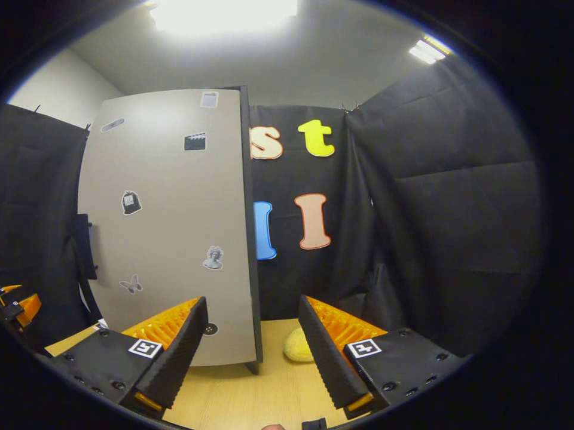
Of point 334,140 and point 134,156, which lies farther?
point 334,140

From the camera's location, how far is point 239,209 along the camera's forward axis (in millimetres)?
348

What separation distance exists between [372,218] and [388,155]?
1.222 ft

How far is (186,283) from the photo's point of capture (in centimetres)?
30.2

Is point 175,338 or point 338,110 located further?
point 338,110

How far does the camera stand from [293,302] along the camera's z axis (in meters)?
0.910

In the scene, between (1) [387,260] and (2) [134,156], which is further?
(1) [387,260]

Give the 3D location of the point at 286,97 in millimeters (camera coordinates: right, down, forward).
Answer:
(38, -903, 1065)

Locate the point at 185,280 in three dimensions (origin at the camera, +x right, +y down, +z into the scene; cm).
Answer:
(-18.7, 14.1, 30.1)

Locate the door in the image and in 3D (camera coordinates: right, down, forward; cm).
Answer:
(162,227), at (-22.2, 2.5, 29.0)

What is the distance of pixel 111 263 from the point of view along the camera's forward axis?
24.0cm

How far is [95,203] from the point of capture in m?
0.230

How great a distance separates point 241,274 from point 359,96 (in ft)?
4.929

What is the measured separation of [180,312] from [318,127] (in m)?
1.195

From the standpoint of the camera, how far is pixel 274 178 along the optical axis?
95.3 cm

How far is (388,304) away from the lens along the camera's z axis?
30.22 inches

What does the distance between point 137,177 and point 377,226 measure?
1.006 meters

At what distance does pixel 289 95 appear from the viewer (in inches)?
42.09
